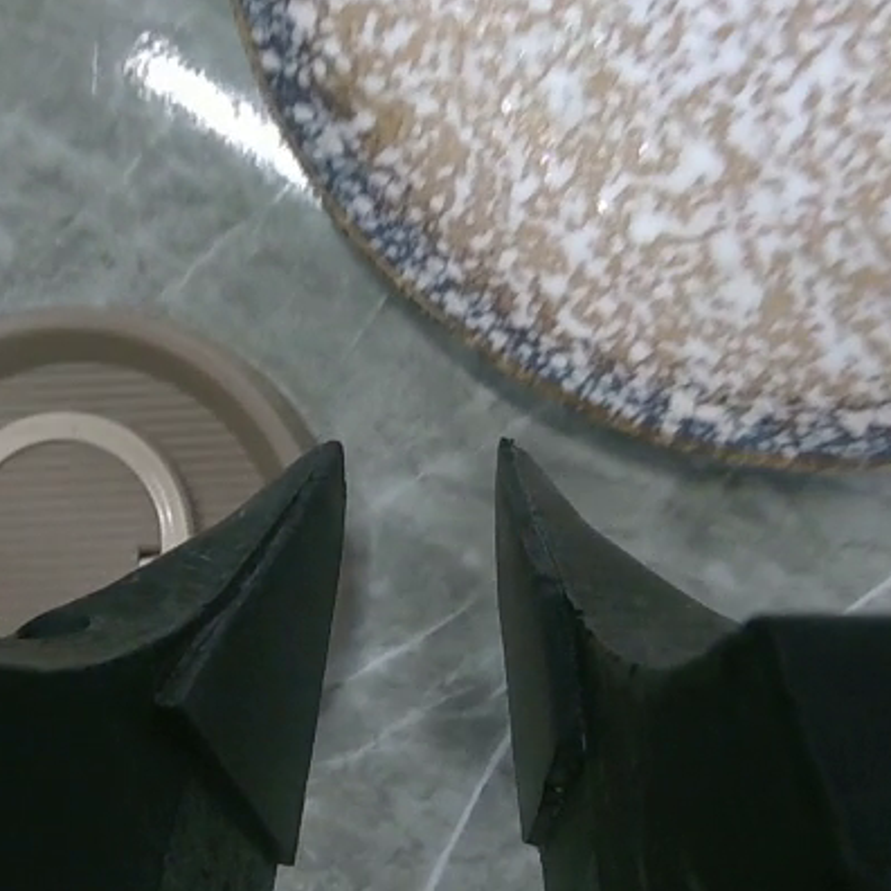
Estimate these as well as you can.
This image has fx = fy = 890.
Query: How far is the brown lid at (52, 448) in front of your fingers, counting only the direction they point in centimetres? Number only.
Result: 2.5
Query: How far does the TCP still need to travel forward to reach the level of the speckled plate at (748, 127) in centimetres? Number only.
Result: 8.7
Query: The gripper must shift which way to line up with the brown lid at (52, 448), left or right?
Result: left
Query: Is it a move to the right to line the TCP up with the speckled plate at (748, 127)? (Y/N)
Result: Y
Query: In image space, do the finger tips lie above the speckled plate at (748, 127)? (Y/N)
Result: N
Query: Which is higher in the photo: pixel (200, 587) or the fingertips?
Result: the fingertips
